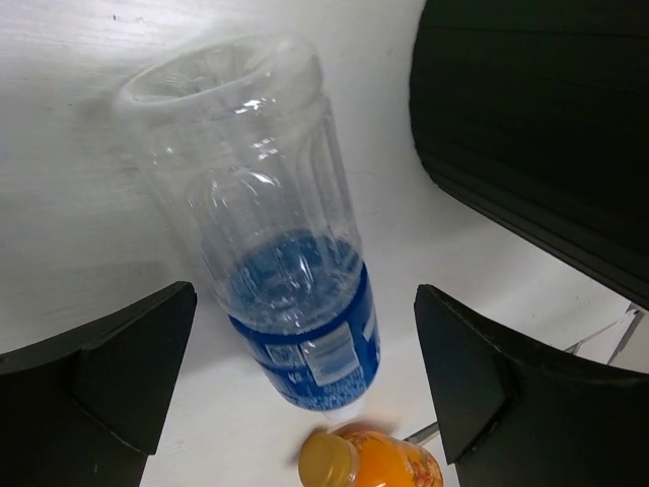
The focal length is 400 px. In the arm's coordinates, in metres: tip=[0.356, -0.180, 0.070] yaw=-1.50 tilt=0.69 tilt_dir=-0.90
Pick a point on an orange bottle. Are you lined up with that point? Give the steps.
Orange bottle: pixel (355, 459)
Going straight down, the gripper lands at: (302, 292)
Offset right in the image ≈ 0.060 m
Offset up in the image ≈ -0.193 m
Image right, in the arm's axes = (cos(yaw), sin(yaw)) = (cos(-1.50), sin(-1.50)) = (0.071, -0.997)
Image up, in the arm's axes = (-sin(yaw), cos(yaw)) = (0.997, 0.071)
Move = offset right × image right + offset up × image up = 0.060 × (0.071, -0.997) + (-0.193) × (0.997, 0.071) = (-0.188, -0.074) m
Goal = tip + move = (0.356, -0.180) + (-0.188, -0.074) = (0.168, -0.254) m
Length of the move = √((-0.188)² + (-0.074)²) = 0.202 m
Lined up (within 0.02 m)? 0.202 ≥ 0.02, so no
